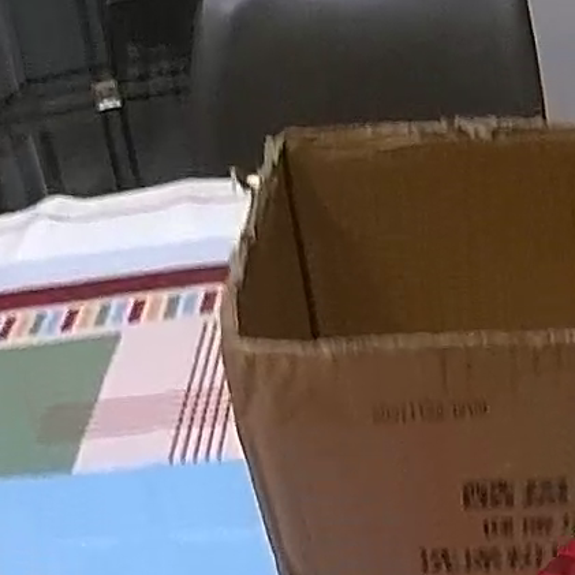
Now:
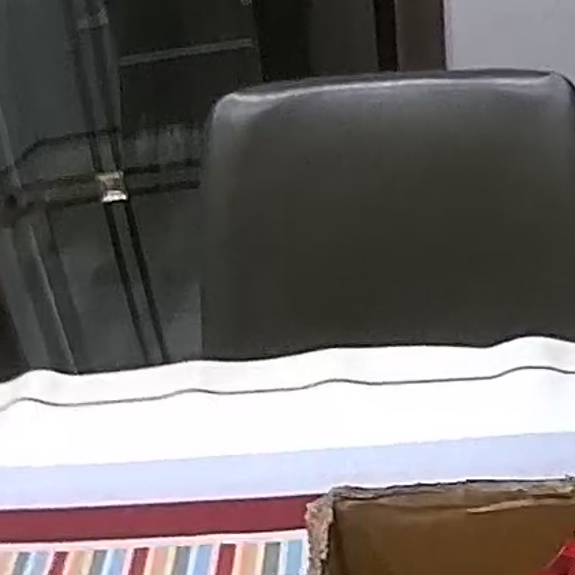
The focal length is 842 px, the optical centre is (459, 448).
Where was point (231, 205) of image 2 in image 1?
[218, 80]
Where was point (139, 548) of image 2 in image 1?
[139, 299]
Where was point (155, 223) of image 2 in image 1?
[146, 133]
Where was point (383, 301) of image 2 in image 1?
hidden
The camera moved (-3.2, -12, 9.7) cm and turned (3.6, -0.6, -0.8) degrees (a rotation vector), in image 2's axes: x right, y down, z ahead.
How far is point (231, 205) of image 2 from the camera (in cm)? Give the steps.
In image 1: (218, 80)
Lens distortion: too large to triangulate
Depth by eye ≈ 74.6 cm
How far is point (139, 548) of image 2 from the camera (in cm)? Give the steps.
In image 1: (139, 299)
Lens distortion: too large to triangulate
Depth by eye ≈ 42.4 cm
